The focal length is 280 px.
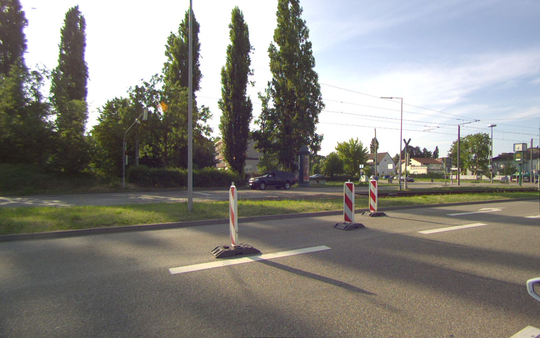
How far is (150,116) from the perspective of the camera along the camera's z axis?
24.0m

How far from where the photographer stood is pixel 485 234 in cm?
657

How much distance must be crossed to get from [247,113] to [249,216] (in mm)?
37089

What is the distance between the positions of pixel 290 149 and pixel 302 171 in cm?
720

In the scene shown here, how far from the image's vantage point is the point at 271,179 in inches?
1142

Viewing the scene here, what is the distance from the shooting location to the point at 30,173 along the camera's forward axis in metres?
21.4

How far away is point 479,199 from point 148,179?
25.1m

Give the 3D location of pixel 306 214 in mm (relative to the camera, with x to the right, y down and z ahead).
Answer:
(1134, 1363, 8986)

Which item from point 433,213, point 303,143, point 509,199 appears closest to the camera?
point 433,213

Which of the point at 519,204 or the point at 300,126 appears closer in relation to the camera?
the point at 519,204

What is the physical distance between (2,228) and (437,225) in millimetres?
10361

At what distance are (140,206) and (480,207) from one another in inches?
514

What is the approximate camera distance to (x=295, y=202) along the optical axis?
10.8 m

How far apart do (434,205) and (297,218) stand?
7097mm

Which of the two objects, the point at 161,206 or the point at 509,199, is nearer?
the point at 161,206

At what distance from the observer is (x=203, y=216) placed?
300 inches

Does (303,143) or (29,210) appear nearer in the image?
(29,210)

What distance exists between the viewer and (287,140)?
146ft

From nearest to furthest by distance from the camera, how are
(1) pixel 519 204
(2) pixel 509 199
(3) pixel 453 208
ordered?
1. (3) pixel 453 208
2. (1) pixel 519 204
3. (2) pixel 509 199

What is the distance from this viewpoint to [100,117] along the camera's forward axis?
43.7m

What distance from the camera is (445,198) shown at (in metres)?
13.4

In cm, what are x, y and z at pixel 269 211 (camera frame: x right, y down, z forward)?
(-8, 123, 865)

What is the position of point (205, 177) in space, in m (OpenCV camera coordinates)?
(-7.02, 0.62, 29.30)
